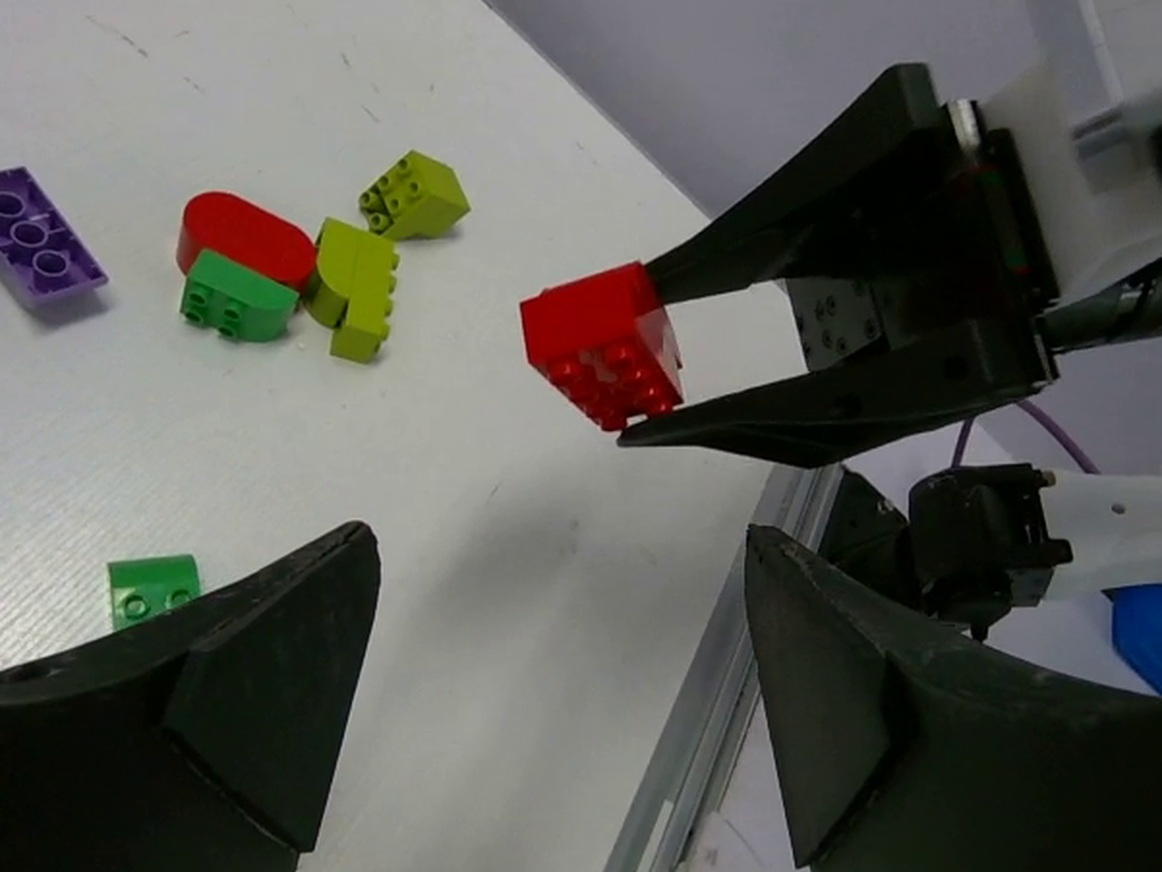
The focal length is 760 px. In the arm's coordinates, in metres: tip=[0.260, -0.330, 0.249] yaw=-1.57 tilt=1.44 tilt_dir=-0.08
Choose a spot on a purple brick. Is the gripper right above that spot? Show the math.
Purple brick: pixel (39, 254)
Where the gripper would land: (284, 732)
Gap right in the picture ≈ -0.147 m
Gap up in the picture ≈ 0.178 m
Picture right, in the arm's axes = (cos(yaw), sin(yaw)) = (cos(-1.57), sin(-1.57)) = (0.001, -1.000)
Picture up, in the arm's axes = (-sin(yaw), cos(yaw)) = (1.000, 0.001)
Move = gap right × picture right + gap up × picture up = -0.147 × (0.001, -1.000) + 0.178 × (1.000, 0.001) = (0.178, 0.147) m
Goal = tip + move = (0.260, -0.330) + (0.178, 0.147) = (0.438, -0.183) m
Distance to move = √(0.178² + 0.147²) = 0.231 m
Lined up (within 0.02 m)? 0.231 ≥ 0.02, so no
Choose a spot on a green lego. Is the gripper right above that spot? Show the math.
Green lego: pixel (232, 298)
Where the gripper would land: (284, 732)
Gap right in the picture ≈ -0.070 m
Gap up in the picture ≈ 0.183 m
Picture right, in the arm's axes = (cos(yaw), sin(yaw)) = (cos(-1.57), sin(-1.57)) = (0.001, -1.000)
Picture up, in the arm's axes = (-sin(yaw), cos(yaw)) = (1.000, 0.001)
Move = gap right × picture right + gap up × picture up = -0.070 × (0.001, -1.000) + 0.183 × (1.000, 0.001) = (0.183, 0.070) m
Goal = tip + move = (0.260, -0.330) + (0.183, 0.070) = (0.443, -0.260) m
Distance to move = √(0.183² + 0.070²) = 0.196 m
Lined up (within 0.02 m)? 0.196 ≥ 0.02, so no
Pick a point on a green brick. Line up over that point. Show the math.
Green brick: pixel (416, 198)
Where the gripper would land: (284, 732)
Gap right in the picture ≈ 0.004 m
Gap up in the picture ≈ 0.285 m
Picture right, in the arm's axes = (cos(yaw), sin(yaw)) = (cos(-1.57), sin(-1.57)) = (0.001, -1.000)
Picture up, in the arm's axes = (-sin(yaw), cos(yaw)) = (1.000, 0.001)
Move = gap right × picture right + gap up × picture up = 0.004 × (0.001, -1.000) + 0.285 × (1.000, 0.001) = (0.285, -0.004) m
Goal = tip + move = (0.260, -0.330) + (0.285, -0.004) = (0.545, -0.334) m
Distance to move = √(0.285² + (-0.004)²) = 0.285 m
Already lined up (within 0.02 m)? 0.285 ≥ 0.02, so no
